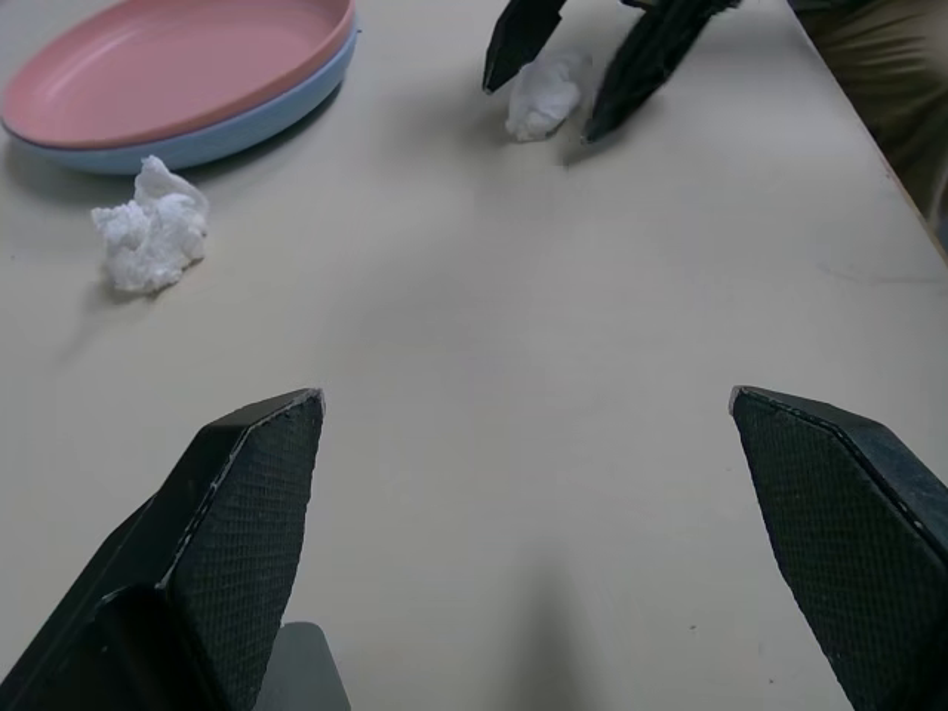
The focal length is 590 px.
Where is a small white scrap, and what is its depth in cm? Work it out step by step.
Position in the image: (156, 233)
Edges: (108, 273), (193, 189)
Size in pixels = √((193 - 108)² + (273 - 189)²) = 120 px
Real size ≈ 4.8 cm
Depth = focal length × real size / size in pixels = 590 × 4.8 / 120 = 23.6 cm
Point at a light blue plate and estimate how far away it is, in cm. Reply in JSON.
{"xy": [252, 126], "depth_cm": 27.5}
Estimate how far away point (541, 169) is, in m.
0.253
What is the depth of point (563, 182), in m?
0.245
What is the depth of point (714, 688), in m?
0.122
